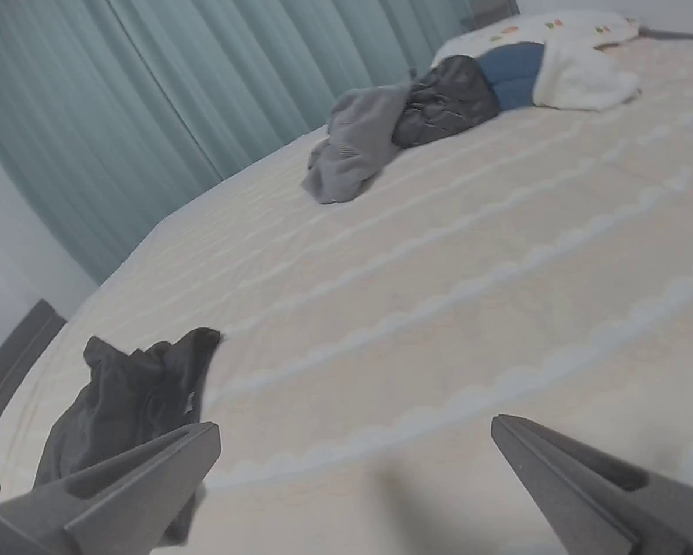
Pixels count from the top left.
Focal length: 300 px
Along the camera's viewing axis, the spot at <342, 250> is 12.3 inches out.
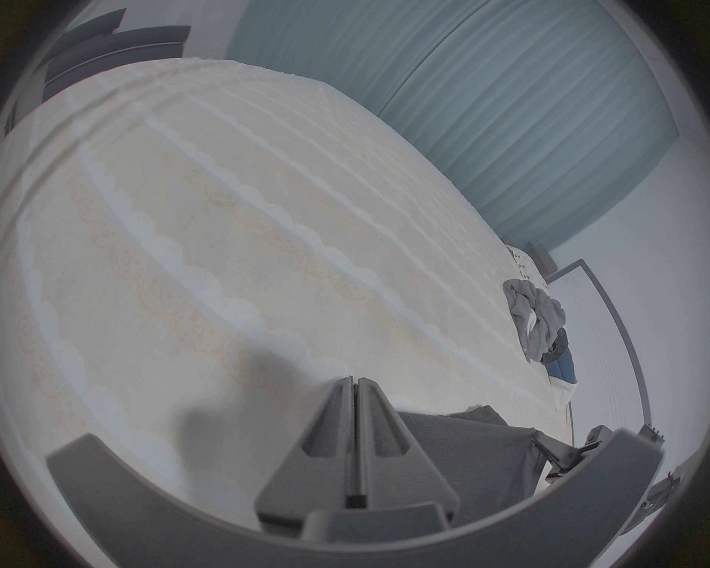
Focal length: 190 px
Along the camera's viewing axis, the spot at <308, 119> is 10.4 inches out.
